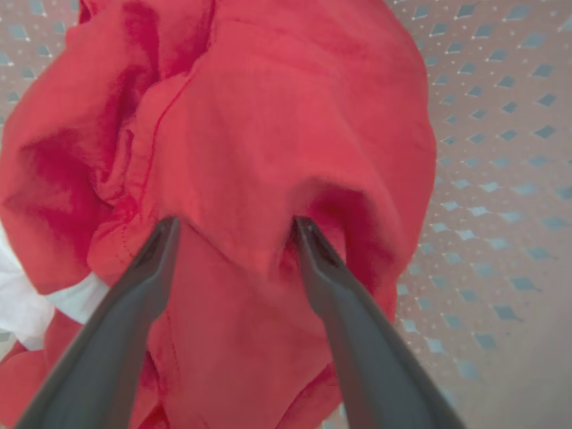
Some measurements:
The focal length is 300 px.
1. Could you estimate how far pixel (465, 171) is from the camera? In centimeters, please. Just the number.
14.9
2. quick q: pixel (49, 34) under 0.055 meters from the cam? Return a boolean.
false
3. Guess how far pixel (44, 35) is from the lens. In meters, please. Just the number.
0.117
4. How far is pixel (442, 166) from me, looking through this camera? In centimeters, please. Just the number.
16.1
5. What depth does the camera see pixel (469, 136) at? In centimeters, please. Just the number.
15.3
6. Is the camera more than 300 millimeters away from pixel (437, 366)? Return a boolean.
false
